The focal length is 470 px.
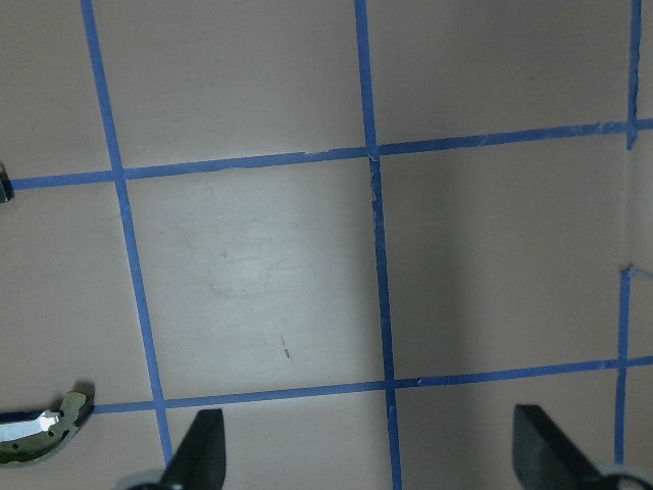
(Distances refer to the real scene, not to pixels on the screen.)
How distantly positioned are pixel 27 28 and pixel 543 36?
1.516ft

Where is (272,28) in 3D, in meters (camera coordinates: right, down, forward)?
(-0.050, -0.195, 0.422)

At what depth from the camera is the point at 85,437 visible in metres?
0.505

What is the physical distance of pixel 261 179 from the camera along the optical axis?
450 millimetres

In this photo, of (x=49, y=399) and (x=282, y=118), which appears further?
(x=49, y=399)

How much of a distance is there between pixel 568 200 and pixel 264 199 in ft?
0.959

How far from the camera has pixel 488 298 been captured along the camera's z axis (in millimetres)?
475

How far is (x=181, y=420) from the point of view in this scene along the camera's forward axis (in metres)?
0.502

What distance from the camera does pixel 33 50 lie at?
1.391 feet

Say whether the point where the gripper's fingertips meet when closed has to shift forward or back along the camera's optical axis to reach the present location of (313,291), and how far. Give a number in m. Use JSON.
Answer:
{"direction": "forward", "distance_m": 0.313}

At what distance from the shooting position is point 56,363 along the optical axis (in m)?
0.487

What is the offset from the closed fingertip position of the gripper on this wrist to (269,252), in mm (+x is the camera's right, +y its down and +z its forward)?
(-71, -52, 304)

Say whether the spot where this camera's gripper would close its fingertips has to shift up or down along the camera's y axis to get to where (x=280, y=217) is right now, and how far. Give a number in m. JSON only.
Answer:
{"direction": "up", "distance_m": 0.085}

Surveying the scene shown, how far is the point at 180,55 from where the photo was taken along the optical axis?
42.6 centimetres

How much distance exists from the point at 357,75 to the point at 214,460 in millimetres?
372

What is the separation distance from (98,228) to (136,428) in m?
0.217

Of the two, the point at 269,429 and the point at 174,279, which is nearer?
the point at 174,279

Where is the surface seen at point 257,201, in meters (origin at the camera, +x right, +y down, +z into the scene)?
(-0.069, -0.043, 0.454)

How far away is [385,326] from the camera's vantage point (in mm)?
481

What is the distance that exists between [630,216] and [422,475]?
34.2cm

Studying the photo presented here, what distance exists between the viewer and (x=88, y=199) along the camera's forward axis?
1.484ft

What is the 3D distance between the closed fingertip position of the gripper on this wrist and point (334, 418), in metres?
0.363

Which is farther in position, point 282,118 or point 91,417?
point 91,417

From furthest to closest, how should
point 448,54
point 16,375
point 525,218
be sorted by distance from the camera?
point 16,375
point 525,218
point 448,54

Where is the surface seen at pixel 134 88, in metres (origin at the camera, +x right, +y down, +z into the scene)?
(-0.178, -0.145, 0.432)

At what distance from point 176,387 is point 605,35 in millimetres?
534

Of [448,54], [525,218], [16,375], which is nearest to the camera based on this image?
[448,54]
